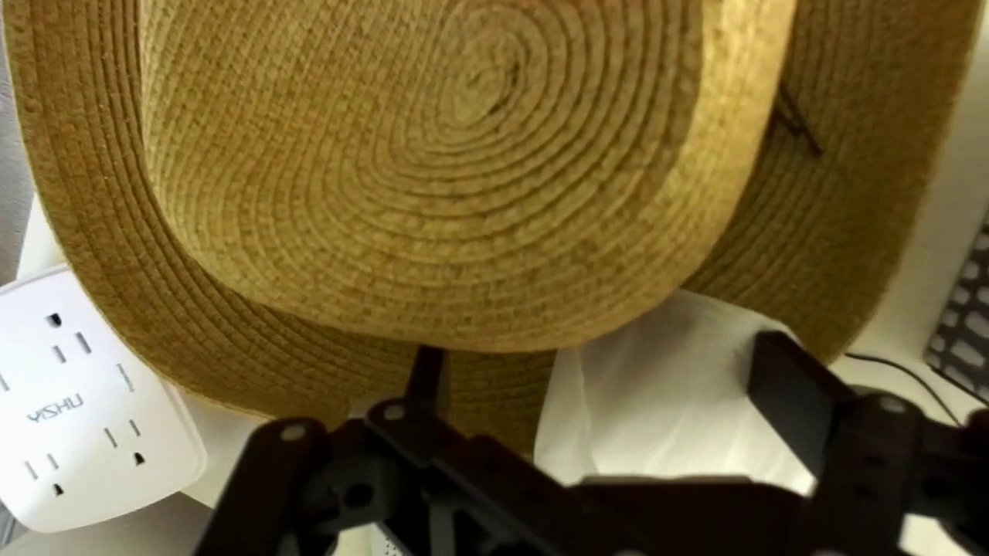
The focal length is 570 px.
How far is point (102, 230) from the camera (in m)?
0.199
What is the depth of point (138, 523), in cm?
28.6
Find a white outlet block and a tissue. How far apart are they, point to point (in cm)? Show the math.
White outlet block: at (85, 432), depth: about 22.5 cm
Tissue: at (665, 394), depth: about 15.0 cm
Offset in the image plane: about 21.0 cm
Depth offset = 22.5 - 15.0 = 7.5 cm
Total distance = sqrt(offset in the image plane^2 + depth offset^2) = sqrt(21.0^2 + 7.5^2) = 22.3 cm
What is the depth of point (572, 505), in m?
0.080
